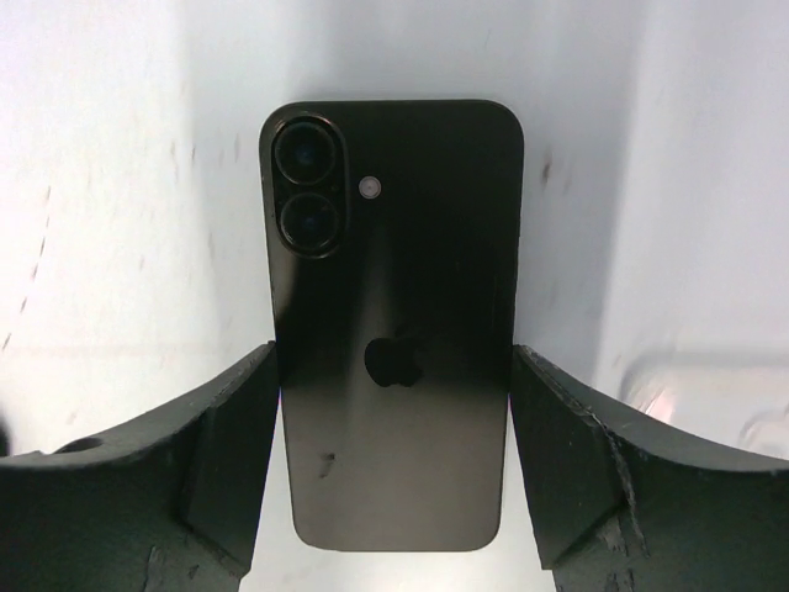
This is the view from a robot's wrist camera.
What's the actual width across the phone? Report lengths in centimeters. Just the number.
6.9

